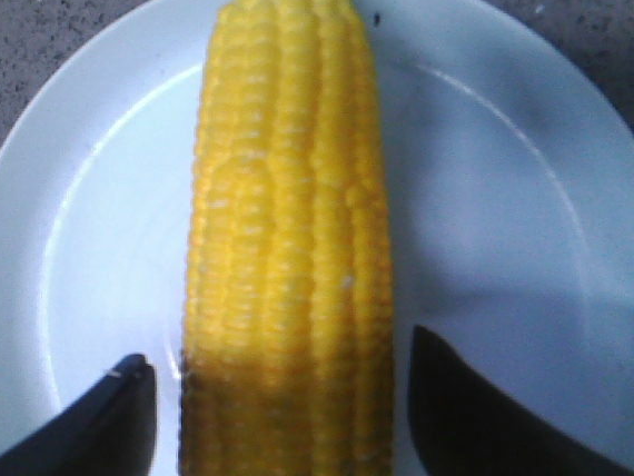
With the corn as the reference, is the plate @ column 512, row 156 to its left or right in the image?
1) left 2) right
2)
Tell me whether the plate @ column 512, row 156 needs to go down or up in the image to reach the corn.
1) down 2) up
1)
